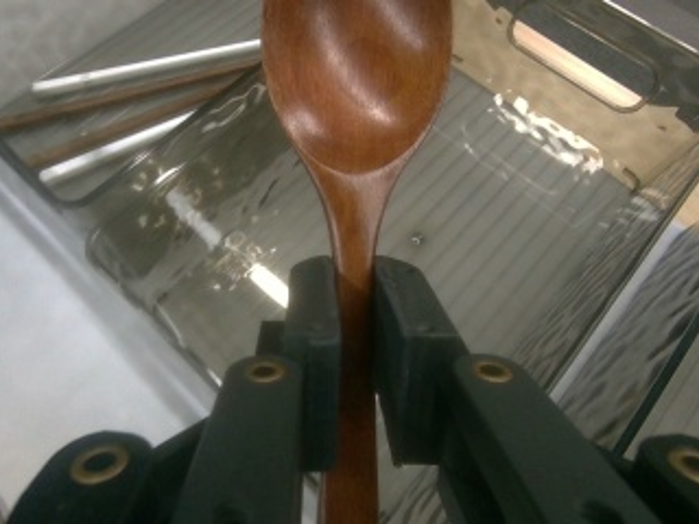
I need the depth offset of the surface at (477, 293) relative to the surface at (302, 337), please. (Unit: mm) Roughly is fine. Use a full sentence. Relative to the surface at (302, 337), the surface at (477, 293) is further back by 183 mm.
Which object, the spoon at (354, 99) or the surface at (132, 352), has more distance to the camera? Use a full sentence. Out of the spoon at (354, 99) and the surface at (132, 352), the one further from the camera is the surface at (132, 352).
Report the depth value at the surface at (145, 322). (Unit: mm) Roughly is fine. Use a full sentence. In this image, the depth of the surface at (145, 322) is roughly 231 mm.
Between the surface at (656, 326) and the spoon at (354, 99), how far is it (mm)? Roughly is fine. Use a full sentence. The surface at (656, 326) lies at a distance from the spoon at (354, 99) of about 183 mm.
What is the direct line distance between the surface at (145, 322) and the surface at (132, 352) (mm)? Roughly is fine. Use a full sentence. As the crow flies, the surface at (145, 322) to the surface at (132, 352) is 16 mm.
